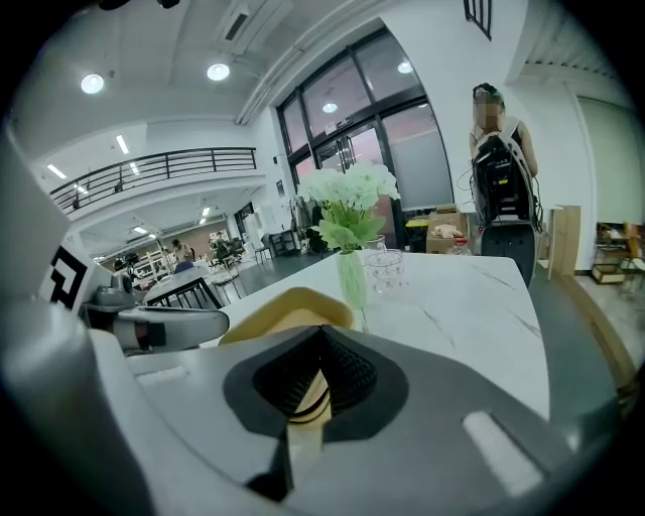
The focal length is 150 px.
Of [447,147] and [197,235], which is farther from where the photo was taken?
[197,235]

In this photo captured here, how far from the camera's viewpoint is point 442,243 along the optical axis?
1404 millimetres

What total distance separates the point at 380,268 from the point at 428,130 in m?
2.88

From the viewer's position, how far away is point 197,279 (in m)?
1.16

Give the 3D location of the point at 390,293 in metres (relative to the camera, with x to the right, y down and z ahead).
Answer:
(0.153, 0.096, 0.328)

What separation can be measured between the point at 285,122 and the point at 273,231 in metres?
3.36

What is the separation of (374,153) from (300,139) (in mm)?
2144

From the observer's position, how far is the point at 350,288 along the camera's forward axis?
29.8 cm

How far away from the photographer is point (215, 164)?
3333 millimetres

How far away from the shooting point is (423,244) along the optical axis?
2024 mm

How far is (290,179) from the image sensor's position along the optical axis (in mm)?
3967

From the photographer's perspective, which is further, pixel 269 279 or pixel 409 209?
pixel 269 279

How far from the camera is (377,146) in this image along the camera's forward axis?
7.873ft

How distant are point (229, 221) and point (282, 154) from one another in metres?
3.54

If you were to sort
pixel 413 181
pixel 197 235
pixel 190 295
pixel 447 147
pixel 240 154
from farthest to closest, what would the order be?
1. pixel 197 235
2. pixel 240 154
3. pixel 190 295
4. pixel 413 181
5. pixel 447 147

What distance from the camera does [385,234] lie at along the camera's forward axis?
291.0 cm

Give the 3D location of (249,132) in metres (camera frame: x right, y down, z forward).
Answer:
(-2.406, -3.865, 3.920)
